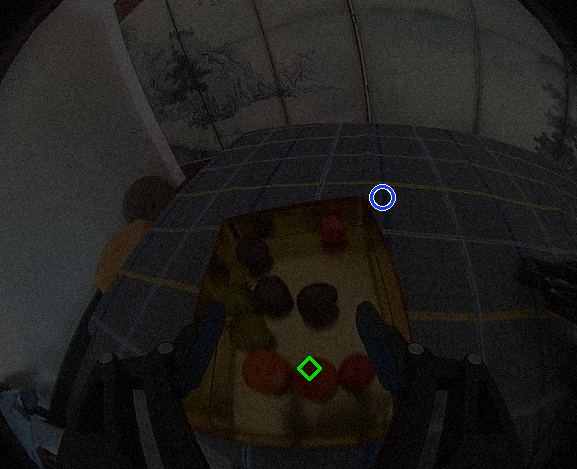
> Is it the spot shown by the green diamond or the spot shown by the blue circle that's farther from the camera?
the spot shown by the blue circle
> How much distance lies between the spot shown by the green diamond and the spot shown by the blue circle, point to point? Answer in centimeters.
25.8 cm
